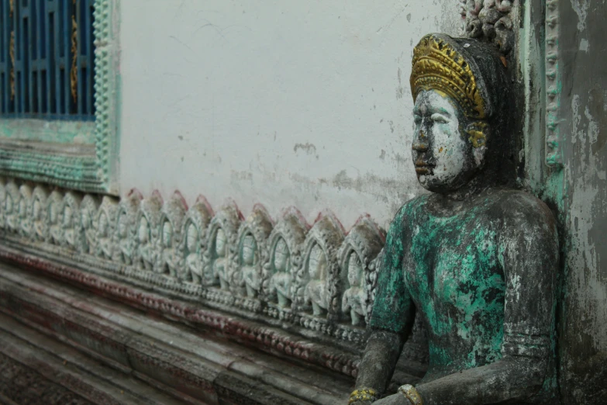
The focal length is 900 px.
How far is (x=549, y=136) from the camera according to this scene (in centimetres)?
225

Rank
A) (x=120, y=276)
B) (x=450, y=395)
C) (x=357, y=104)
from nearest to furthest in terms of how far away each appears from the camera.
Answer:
(x=450, y=395), (x=357, y=104), (x=120, y=276)

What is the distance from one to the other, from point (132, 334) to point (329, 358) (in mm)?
1385

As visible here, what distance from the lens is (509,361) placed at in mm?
2098

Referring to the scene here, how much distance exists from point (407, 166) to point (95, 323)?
2.12 meters

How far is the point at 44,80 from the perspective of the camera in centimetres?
528

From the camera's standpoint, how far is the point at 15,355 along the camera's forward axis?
471cm

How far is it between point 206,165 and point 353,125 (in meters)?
1.02

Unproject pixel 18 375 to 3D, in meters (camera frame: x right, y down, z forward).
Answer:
(-1.45, 0.88, 4.56)

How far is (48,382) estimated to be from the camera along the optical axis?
14.3 feet

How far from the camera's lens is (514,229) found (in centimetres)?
216

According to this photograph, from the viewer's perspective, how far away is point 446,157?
229 cm

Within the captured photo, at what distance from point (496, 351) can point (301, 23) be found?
153 centimetres

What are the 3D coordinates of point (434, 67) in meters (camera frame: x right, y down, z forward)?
(0.33, -0.34, 2.28)

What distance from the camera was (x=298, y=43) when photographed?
3.29m

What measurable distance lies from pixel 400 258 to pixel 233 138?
54.1 inches

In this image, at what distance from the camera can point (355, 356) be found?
9.65 ft

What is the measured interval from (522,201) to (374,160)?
2.77 feet

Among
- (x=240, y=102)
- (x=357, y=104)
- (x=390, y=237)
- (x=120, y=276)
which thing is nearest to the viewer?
(x=390, y=237)

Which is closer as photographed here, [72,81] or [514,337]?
[514,337]

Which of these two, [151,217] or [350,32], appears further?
[151,217]

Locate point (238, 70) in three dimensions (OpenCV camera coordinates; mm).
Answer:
(-265, -537, 3643)

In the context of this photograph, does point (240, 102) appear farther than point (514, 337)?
Yes
